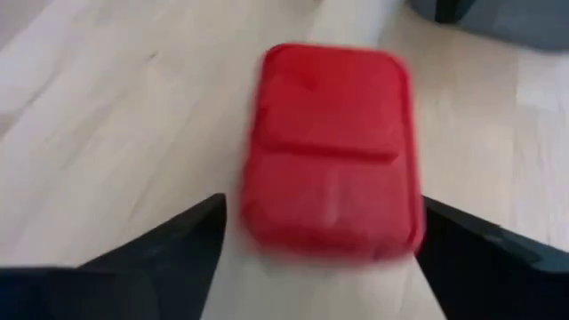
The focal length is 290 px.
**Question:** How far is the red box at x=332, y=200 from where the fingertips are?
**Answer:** 40 mm.

